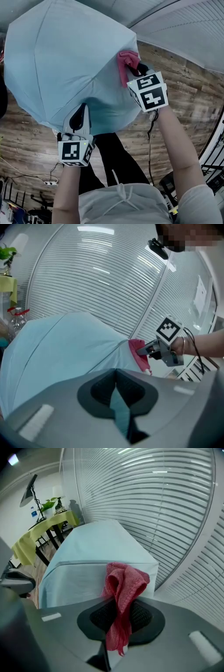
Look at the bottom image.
In the depth comparison of the spot at pixel (160, 571) and the spot at pixel (146, 515), the closer one is the spot at pixel (146, 515).
Relative to the camera, the spot at pixel (157, 506) sits at a depth of 185 mm.
From the look of it, the spot at pixel (90, 569) is 128 mm from the camera.
Measured from the camera, the spot at pixel (131, 598) is 73 mm away.
Seen from the camera, the spot at pixel (130, 524) lies at a depth of 350 mm.
From the look of it, the spot at pixel (99, 550) is 143 mm from the camera.
